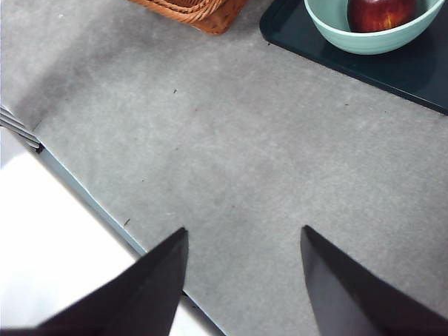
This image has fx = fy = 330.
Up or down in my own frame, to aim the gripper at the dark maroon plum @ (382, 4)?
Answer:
up
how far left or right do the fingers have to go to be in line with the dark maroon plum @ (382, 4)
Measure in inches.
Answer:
right by 4.6in
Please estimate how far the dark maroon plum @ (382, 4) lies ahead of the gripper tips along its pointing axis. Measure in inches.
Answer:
8.0in
